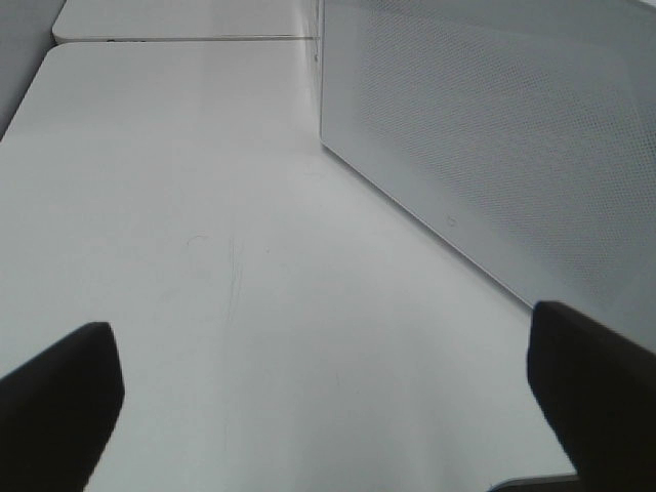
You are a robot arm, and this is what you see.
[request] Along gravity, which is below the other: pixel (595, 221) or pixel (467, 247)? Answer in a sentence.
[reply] It's pixel (467, 247).
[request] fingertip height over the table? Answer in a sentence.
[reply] The tips are 242 millimetres up.
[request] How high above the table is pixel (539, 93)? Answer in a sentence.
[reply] Its height is 175 millimetres.
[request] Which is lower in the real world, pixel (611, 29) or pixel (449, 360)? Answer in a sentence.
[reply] It's pixel (449, 360).
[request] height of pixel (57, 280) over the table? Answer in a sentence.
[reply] Its height is 0 millimetres.
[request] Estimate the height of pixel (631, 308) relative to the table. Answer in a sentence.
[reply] Its height is 73 millimetres.
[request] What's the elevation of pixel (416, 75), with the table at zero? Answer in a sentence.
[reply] Its height is 140 millimetres.
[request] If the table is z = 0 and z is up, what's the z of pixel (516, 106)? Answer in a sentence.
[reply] Its height is 159 millimetres.
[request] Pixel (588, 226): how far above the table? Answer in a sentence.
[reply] It's 110 millimetres up.
